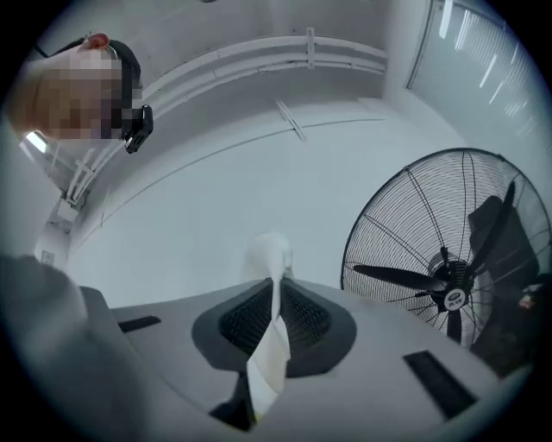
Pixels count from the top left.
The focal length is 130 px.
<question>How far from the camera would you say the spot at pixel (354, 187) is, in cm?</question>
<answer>64.6</answer>
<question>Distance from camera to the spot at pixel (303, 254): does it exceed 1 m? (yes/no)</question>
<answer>no</answer>
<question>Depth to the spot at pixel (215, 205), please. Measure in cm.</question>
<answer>70.0</answer>
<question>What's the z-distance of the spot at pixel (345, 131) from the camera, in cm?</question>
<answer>82.9</answer>
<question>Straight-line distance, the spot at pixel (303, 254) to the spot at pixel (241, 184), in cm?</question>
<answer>51.3</answer>
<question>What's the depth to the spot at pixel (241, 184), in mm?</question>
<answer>734</answer>
